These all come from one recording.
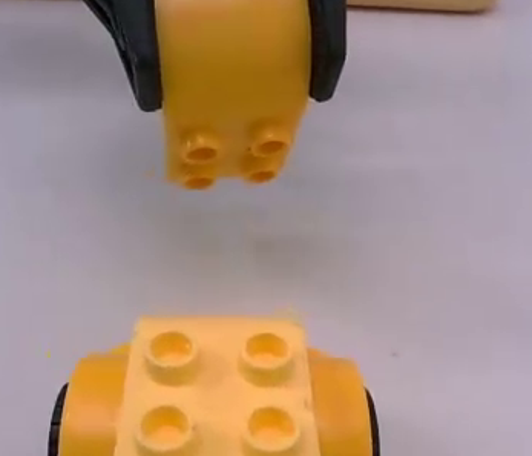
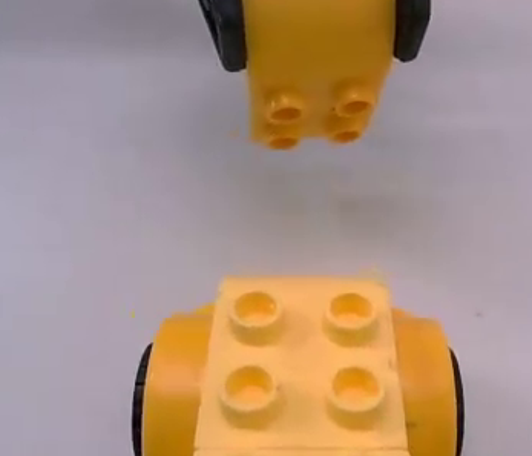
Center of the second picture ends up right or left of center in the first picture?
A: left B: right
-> A
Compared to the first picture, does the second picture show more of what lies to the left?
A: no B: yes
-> B
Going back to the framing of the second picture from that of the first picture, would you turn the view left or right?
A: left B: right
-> A
